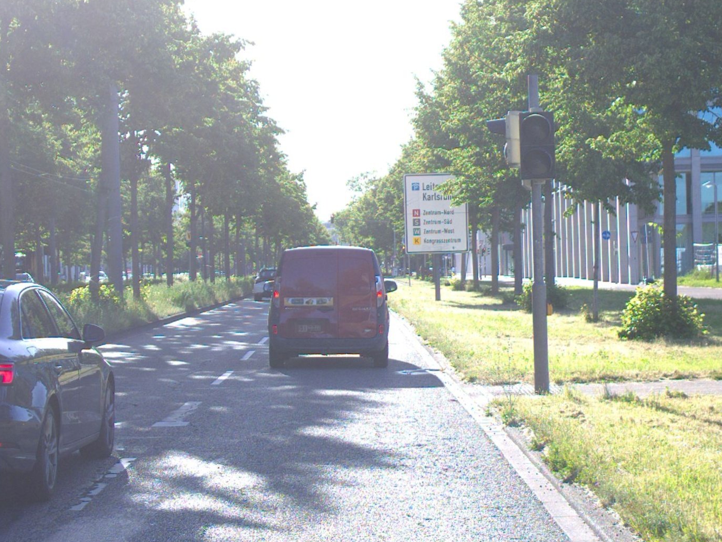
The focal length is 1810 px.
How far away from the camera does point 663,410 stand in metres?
17.3

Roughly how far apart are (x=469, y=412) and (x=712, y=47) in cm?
1350

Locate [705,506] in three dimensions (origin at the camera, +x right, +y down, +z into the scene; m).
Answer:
(1.96, 1.33, 10.31)

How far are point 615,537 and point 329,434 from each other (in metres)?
6.88

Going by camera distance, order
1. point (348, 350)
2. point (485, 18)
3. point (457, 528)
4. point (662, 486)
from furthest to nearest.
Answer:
point (485, 18) → point (348, 350) → point (662, 486) → point (457, 528)

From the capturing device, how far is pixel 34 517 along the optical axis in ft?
34.4

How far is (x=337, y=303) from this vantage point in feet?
83.3

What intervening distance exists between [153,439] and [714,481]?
609 cm

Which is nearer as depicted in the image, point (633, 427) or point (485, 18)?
point (633, 427)

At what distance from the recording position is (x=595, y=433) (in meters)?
14.8

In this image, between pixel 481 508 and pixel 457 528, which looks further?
pixel 481 508

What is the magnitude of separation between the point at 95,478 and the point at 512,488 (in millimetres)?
3069

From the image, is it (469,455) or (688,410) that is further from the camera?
(688,410)

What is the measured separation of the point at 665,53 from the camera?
98.4ft

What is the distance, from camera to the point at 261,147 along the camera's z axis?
71.2m

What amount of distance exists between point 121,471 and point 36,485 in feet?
10.7

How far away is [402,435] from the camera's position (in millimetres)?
16423

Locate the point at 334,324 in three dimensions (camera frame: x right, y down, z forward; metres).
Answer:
(-0.37, 0.75, 25.38)

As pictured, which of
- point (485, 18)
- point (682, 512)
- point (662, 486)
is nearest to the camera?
point (682, 512)

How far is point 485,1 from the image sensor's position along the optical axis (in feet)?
204

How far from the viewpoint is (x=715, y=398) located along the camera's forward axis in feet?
64.7

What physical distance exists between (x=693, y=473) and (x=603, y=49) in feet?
65.6

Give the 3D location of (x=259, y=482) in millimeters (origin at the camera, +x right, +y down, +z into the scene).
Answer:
(-722, 1497, 12899)
